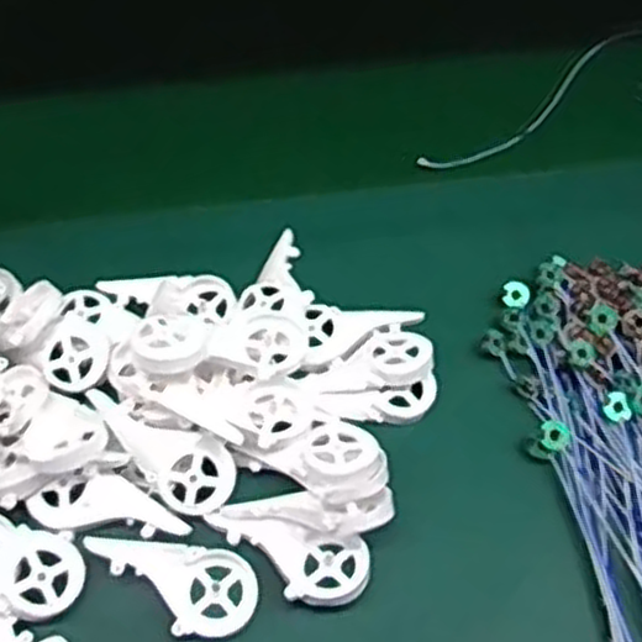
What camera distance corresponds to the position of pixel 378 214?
629 mm

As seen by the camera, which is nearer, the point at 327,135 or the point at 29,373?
the point at 29,373

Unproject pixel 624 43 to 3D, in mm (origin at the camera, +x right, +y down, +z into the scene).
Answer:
(259, -237, 762)

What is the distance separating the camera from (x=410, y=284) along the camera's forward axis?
59.9 centimetres

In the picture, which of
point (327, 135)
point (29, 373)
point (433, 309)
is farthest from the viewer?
point (327, 135)

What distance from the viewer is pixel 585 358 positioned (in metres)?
0.553

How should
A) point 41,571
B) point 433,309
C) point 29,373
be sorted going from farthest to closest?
point 433,309, point 29,373, point 41,571

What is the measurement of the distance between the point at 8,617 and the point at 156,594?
0.076m

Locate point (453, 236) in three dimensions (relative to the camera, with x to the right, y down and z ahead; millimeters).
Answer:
(91, -58, 615)

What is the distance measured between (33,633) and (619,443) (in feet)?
1.131

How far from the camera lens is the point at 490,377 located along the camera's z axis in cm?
57.2

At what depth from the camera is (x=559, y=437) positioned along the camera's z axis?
1.747 ft

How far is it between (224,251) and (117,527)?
210 millimetres

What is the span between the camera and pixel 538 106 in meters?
0.715

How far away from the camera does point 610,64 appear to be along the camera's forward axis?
29.41 inches

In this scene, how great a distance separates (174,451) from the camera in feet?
1.646

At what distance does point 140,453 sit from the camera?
0.504 meters

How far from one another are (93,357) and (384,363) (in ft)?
0.581

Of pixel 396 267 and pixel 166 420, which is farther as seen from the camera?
pixel 396 267

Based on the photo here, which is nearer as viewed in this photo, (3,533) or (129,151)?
(3,533)

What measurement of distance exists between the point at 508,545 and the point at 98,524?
230mm

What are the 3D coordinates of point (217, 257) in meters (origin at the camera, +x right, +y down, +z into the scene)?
(-0.072, -0.044, 0.618)

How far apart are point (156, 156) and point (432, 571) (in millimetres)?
423
